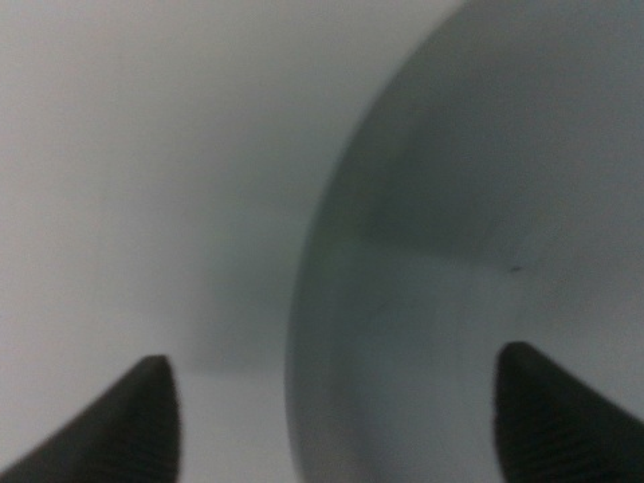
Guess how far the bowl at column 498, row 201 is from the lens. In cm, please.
~15.0 cm.
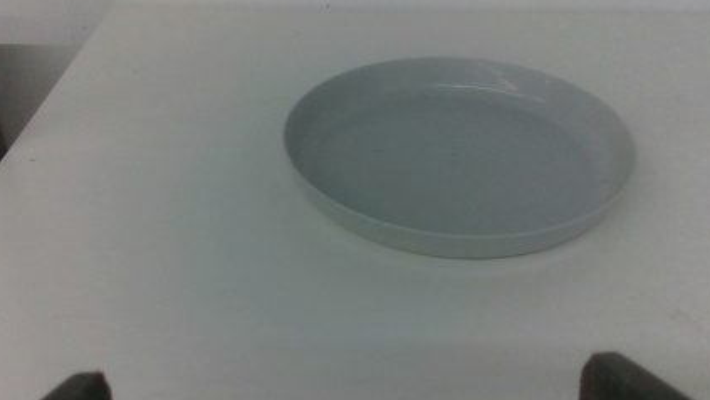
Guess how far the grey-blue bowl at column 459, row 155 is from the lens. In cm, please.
~42.5 cm.
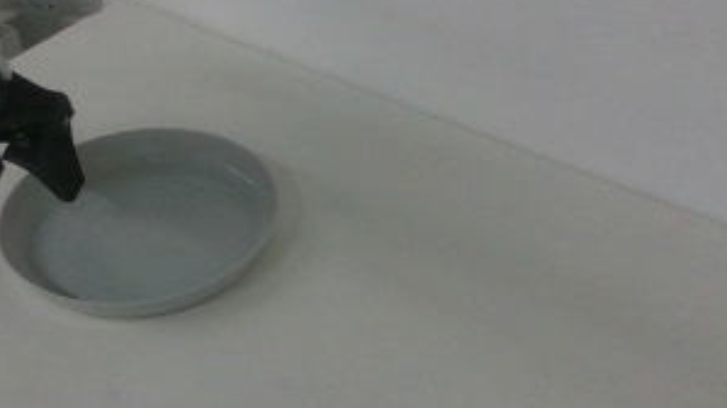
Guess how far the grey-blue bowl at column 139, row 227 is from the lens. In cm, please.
~72.8 cm.
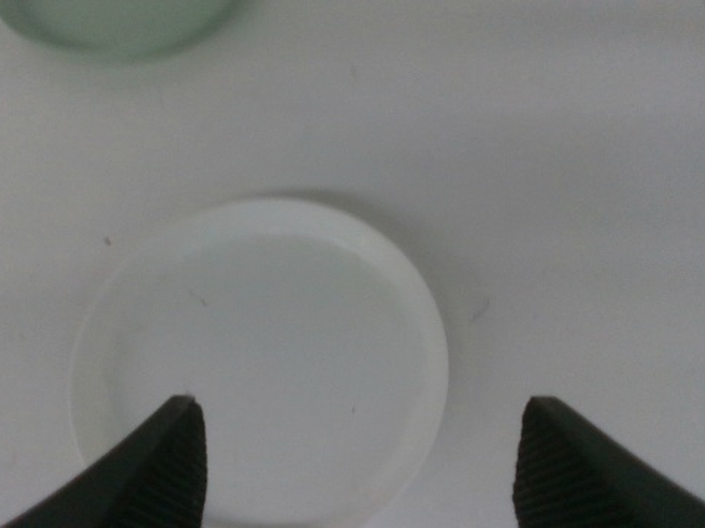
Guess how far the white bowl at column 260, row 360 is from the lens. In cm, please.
~33.7 cm.
